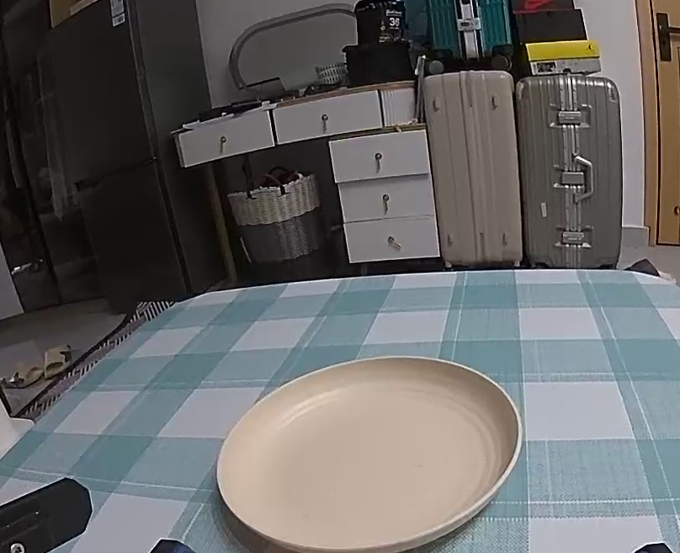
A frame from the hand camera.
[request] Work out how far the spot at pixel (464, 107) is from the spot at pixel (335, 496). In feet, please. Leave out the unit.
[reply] 5.1
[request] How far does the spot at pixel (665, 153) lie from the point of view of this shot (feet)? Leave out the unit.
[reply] 6.2
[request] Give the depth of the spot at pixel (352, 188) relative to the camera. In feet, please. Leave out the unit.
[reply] 6.1
